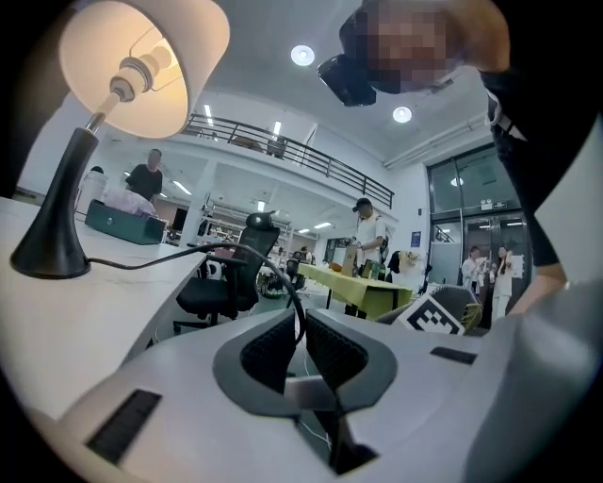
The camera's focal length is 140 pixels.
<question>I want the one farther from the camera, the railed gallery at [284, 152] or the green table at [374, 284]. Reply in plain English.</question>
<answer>Probably the railed gallery.</answer>
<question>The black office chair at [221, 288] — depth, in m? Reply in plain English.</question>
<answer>It's roughly 0.96 meters from the lens.</answer>
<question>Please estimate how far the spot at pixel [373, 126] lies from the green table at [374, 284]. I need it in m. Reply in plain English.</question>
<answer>Close to 5.50 meters.</answer>
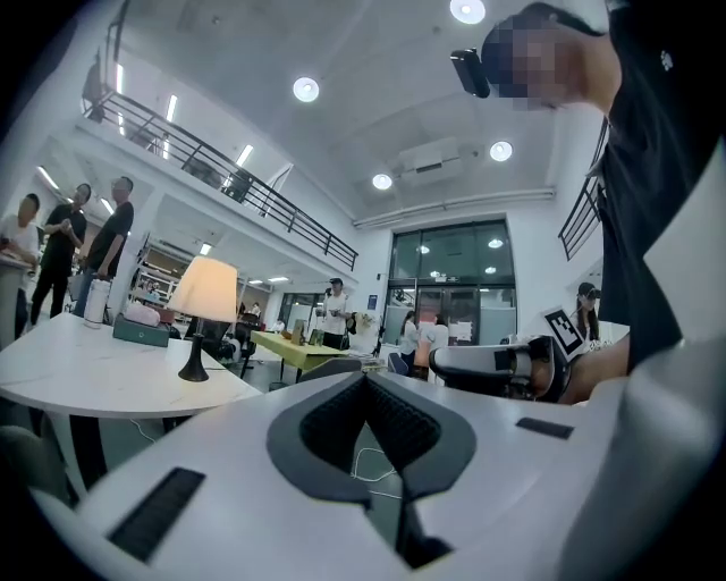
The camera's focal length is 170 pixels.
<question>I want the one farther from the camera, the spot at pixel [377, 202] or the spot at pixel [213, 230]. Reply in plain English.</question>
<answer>Probably the spot at pixel [377, 202].</answer>
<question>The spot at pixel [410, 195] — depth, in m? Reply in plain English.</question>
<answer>It's roughly 4.99 meters from the lens.</answer>
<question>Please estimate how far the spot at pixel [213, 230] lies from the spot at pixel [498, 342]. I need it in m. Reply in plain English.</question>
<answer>Close to 7.18 meters.</answer>
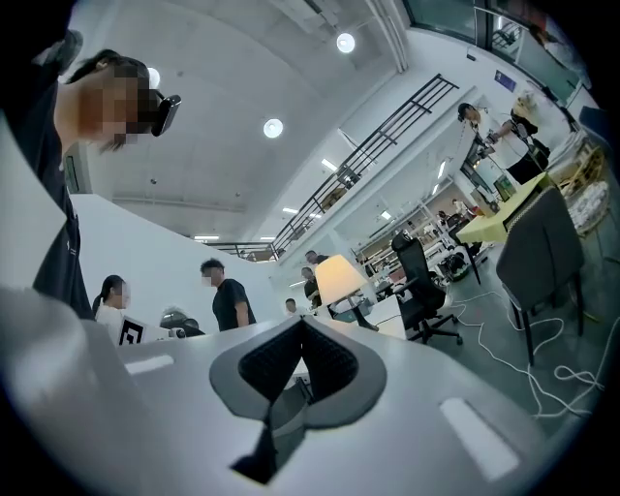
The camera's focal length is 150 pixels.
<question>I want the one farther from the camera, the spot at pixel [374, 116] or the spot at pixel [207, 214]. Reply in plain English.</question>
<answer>Probably the spot at pixel [207, 214].</answer>
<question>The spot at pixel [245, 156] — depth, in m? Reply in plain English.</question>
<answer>It's roughly 4.30 meters from the lens.</answer>
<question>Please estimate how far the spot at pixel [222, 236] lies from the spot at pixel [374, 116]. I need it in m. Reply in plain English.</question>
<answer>Close to 8.15 meters.</answer>
